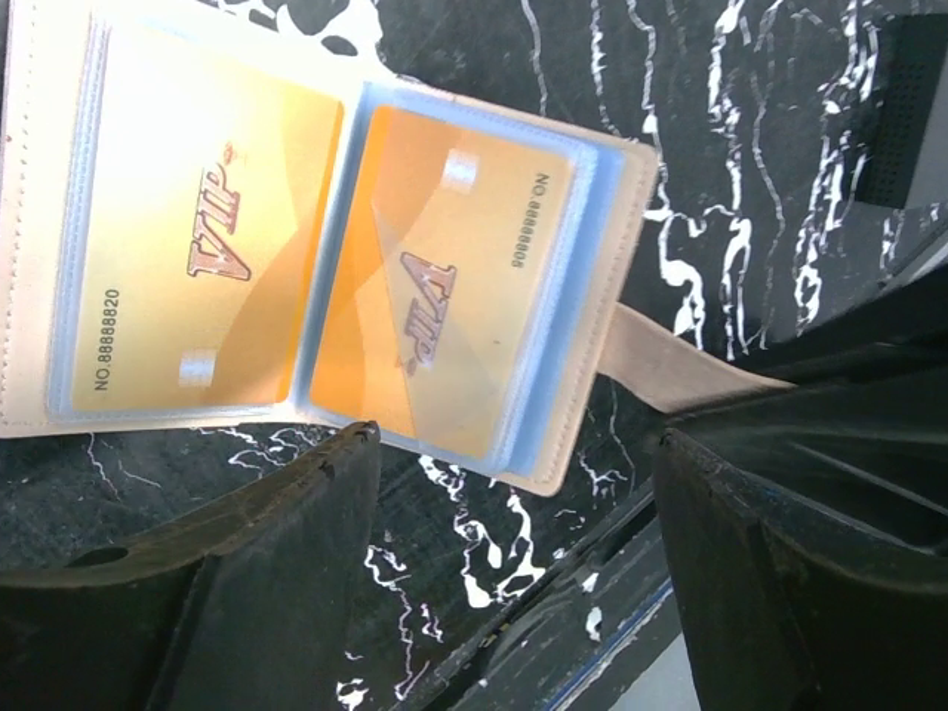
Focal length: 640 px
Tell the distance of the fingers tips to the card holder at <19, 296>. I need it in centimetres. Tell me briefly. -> My estimate: 11.1 centimeters.
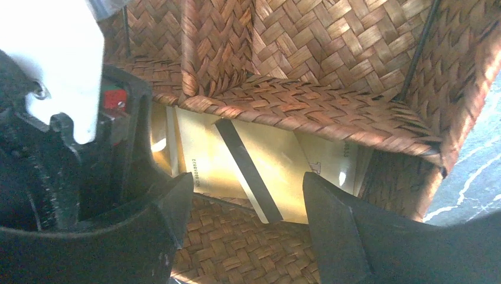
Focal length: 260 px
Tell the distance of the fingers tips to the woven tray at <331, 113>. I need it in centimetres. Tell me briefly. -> My estimate: 6.3 centimeters.
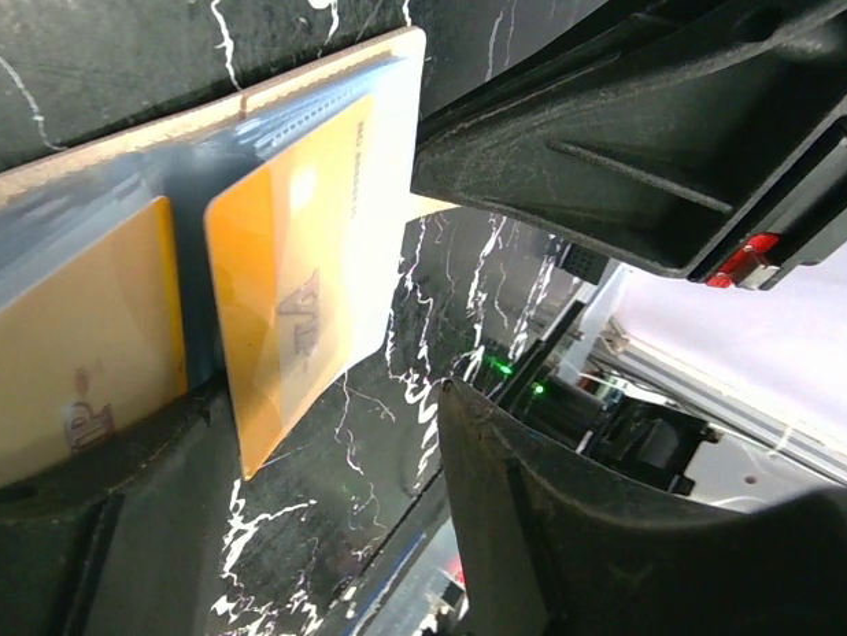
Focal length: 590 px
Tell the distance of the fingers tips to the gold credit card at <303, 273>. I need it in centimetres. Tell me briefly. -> My estimate: 3.2 centimeters.
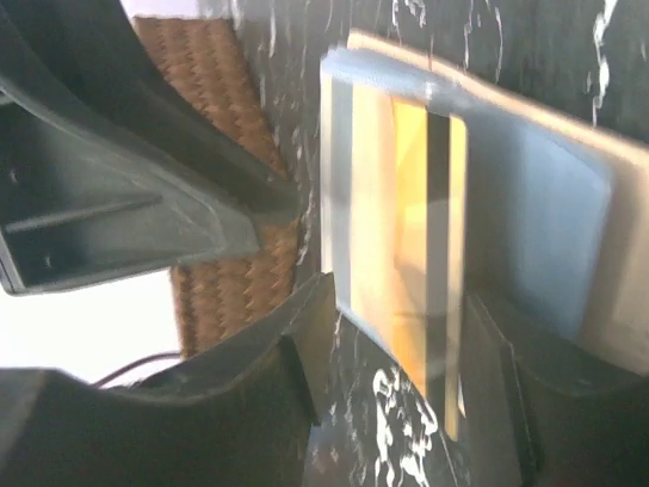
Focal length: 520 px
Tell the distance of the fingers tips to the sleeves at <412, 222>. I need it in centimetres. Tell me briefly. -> My estimate: 2.0 centimeters.
